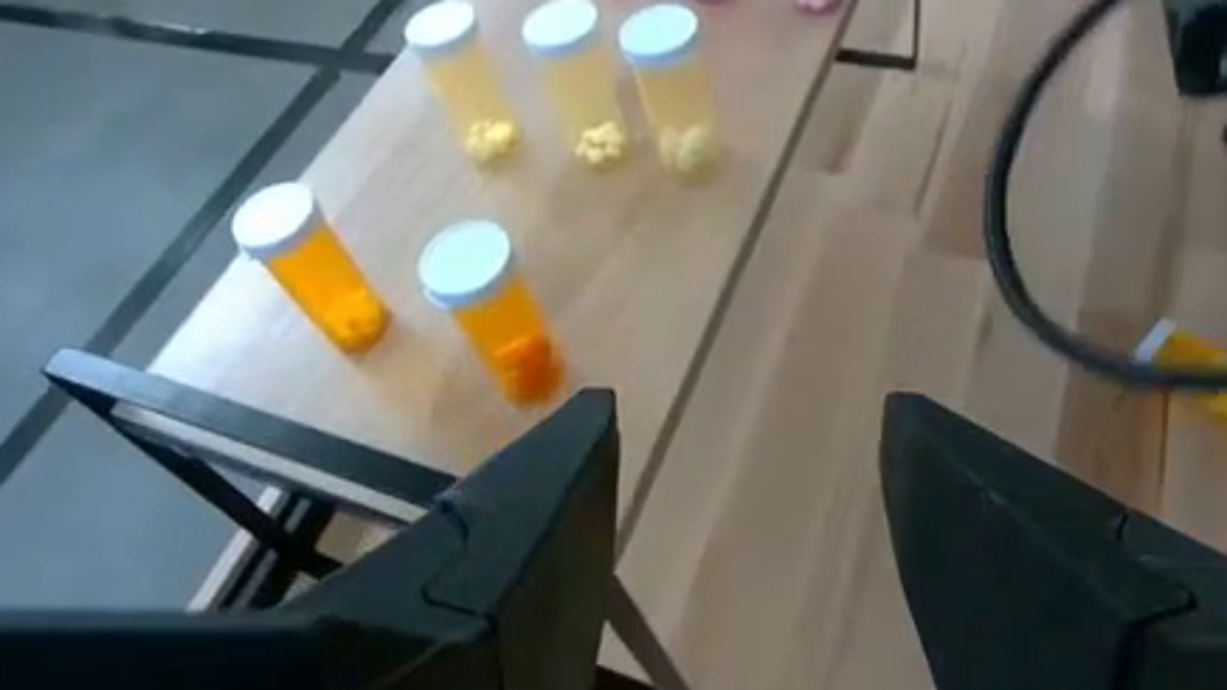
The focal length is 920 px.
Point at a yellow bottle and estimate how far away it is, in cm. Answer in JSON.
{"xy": [288, 237], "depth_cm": 27.0}
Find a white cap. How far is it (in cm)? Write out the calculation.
Location: (462, 268)
Edge pixels: (419, 280), (510, 249)
Size in the image = sqrt((510 - 419)^2 + (280 - 249)^2) = 96 px
Physical size: about 2.6 cm
Distance = focal length * physical size / size in the image = 920 * 2.6 / 96 = 24.9 cm
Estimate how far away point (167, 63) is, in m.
2.261
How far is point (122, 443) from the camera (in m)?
1.559
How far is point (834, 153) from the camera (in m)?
0.537
